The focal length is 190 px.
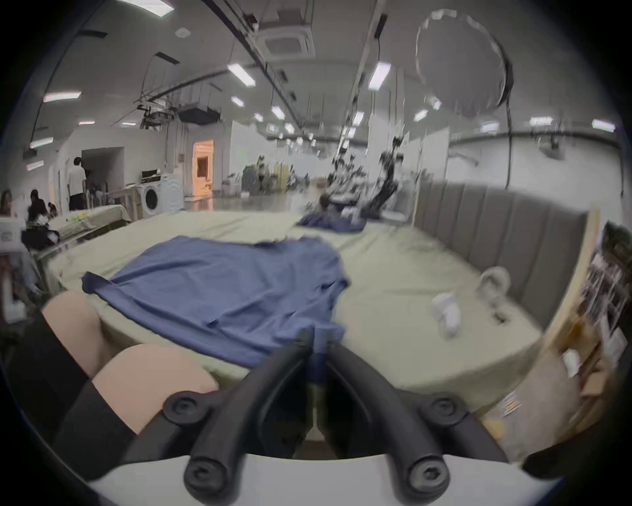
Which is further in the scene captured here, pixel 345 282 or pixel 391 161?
pixel 391 161

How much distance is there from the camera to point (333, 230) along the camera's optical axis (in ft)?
3.01

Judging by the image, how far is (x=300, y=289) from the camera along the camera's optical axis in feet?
1.40

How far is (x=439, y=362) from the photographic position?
234 millimetres

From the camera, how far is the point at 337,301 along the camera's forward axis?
1.288ft

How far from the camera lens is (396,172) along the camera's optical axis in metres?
2.38

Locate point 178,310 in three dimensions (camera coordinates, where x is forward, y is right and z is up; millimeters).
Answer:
(294, -270, -112)

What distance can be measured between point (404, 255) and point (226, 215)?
1.06 meters

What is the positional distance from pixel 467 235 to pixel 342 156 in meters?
3.93

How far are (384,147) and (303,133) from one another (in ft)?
12.40

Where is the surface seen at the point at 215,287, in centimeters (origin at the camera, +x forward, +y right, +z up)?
(38.9, -23.3, -7.8)

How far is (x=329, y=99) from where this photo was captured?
253.79 inches

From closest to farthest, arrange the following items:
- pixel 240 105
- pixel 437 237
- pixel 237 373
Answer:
pixel 237 373 → pixel 437 237 → pixel 240 105

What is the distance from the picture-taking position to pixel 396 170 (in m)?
2.36

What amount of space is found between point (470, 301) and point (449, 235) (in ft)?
1.77

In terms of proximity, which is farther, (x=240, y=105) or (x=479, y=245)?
(x=240, y=105)

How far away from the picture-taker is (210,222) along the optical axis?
92.5 centimetres

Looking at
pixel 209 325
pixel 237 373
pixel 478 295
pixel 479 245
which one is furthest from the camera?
pixel 479 245

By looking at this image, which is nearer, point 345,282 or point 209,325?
point 209,325

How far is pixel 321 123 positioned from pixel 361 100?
6.918 ft

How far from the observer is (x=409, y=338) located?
29.4 cm

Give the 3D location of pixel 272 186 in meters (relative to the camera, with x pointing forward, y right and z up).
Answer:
(7.560, -1.880, 2.855)

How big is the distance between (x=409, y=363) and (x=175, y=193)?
3568 mm
